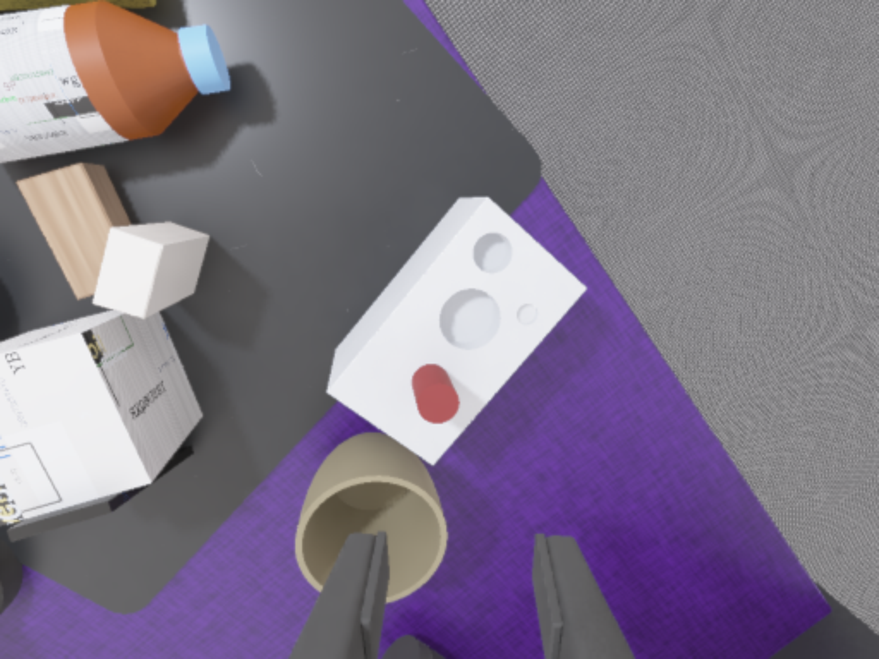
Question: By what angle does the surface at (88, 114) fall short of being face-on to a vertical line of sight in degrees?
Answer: 44°

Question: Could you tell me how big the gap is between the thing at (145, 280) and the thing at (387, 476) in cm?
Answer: 13 cm

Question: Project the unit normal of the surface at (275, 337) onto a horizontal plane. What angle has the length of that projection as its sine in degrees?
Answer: 0°

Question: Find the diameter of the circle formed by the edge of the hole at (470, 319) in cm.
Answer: 3 cm

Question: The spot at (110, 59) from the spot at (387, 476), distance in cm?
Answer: 24 cm

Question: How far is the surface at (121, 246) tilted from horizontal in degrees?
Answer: 0°

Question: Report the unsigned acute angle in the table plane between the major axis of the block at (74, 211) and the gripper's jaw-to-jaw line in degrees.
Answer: 74°

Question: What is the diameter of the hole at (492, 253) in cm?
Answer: 2 cm

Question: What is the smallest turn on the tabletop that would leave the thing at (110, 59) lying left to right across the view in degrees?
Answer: 11°

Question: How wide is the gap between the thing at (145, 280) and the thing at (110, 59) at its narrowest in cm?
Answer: 4 cm

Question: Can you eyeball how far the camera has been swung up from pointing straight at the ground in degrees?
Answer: 17°

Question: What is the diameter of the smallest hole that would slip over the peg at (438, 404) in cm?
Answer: 2 cm

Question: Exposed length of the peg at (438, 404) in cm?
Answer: 3 cm

